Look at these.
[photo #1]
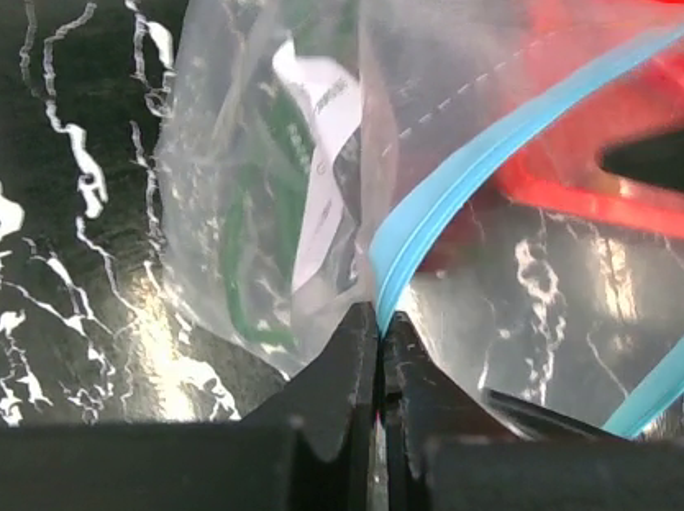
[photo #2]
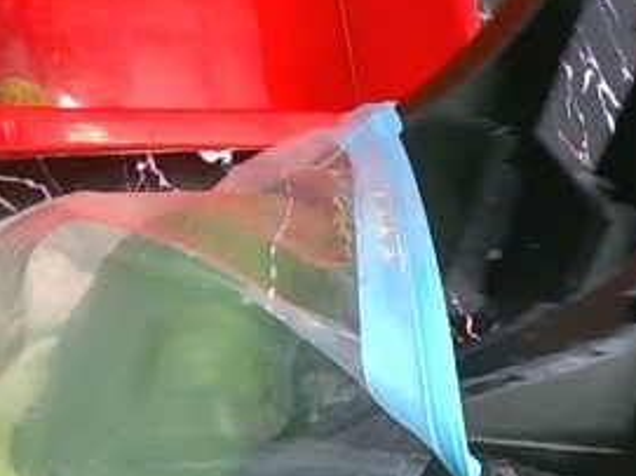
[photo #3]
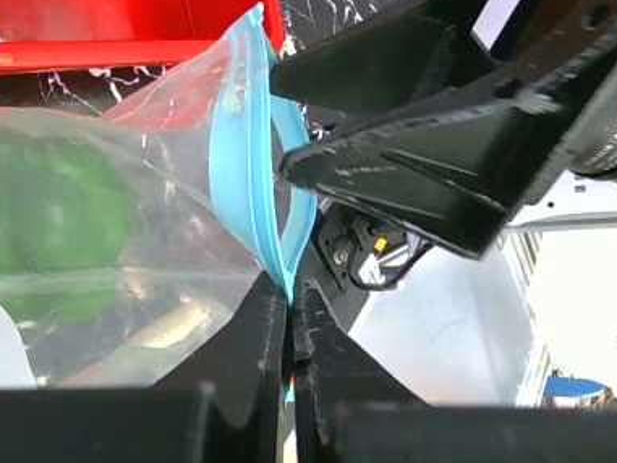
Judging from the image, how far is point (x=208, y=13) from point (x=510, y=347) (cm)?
Roughly 70.7 cm
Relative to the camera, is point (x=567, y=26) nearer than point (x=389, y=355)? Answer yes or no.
Yes
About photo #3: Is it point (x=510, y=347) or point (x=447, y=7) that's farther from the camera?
Point (x=510, y=347)
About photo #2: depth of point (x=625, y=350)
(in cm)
Roughly 14.7 cm
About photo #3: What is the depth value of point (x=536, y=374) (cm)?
Roughly 103.7 cm
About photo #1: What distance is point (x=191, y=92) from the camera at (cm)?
Roughly 36.4 cm
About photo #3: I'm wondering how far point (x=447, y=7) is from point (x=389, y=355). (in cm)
Roughly 48.8 cm
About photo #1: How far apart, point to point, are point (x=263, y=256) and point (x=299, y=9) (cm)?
Roughly 13.6 cm
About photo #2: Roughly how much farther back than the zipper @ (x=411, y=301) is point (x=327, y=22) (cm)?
Roughly 34.9 cm
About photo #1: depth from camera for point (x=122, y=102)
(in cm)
Roughly 36.5 cm
